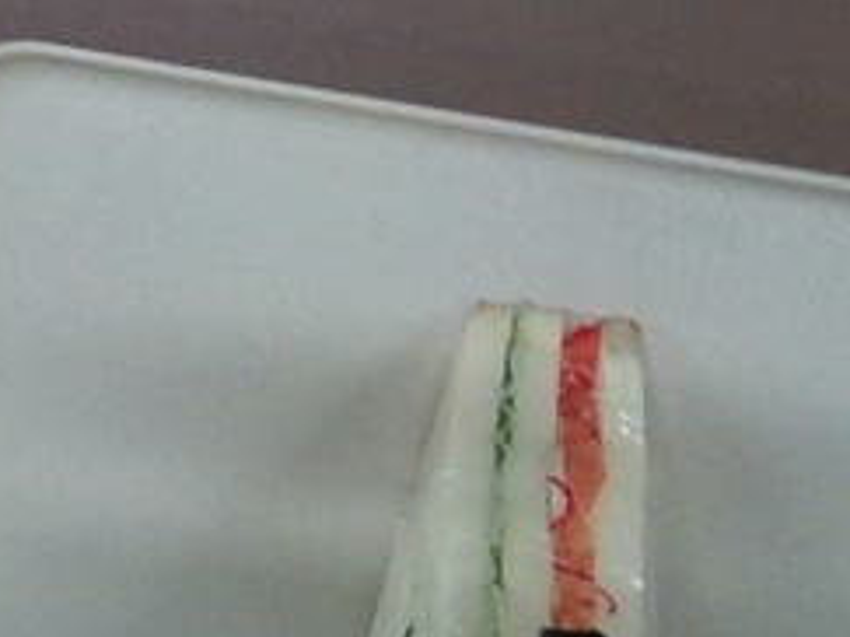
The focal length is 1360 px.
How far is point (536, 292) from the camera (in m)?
0.382
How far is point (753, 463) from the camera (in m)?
0.382
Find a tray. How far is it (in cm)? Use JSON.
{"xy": [134, 407], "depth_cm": 39.2}
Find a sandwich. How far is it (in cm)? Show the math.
Pixel: (522, 565)
Endpoints: (393, 549), (640, 615)
Size in the image = √((640 − 393)² + (615 − 549)²) = 256 px
Physical size ≈ 6.4 cm
Distance from the camera = focal length × physical size / size in the image = 1360 × 6.4 / 256 = 34.0 cm
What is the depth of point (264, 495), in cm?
39.2
